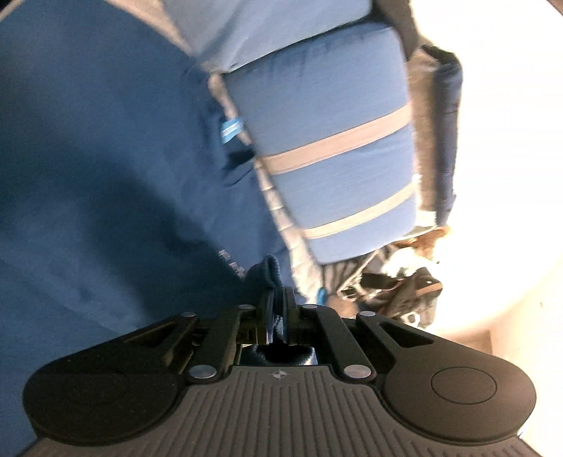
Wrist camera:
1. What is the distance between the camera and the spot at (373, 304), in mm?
Approximately 750 mm
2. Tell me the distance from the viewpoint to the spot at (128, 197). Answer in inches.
Approximately 7.0 in
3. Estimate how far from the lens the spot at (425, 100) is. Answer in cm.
Approximately 47.9 cm
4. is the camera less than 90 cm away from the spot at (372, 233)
Yes
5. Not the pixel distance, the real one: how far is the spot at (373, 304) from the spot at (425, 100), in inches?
Approximately 23.5 in
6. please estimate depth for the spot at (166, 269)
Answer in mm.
Approximately 210 mm
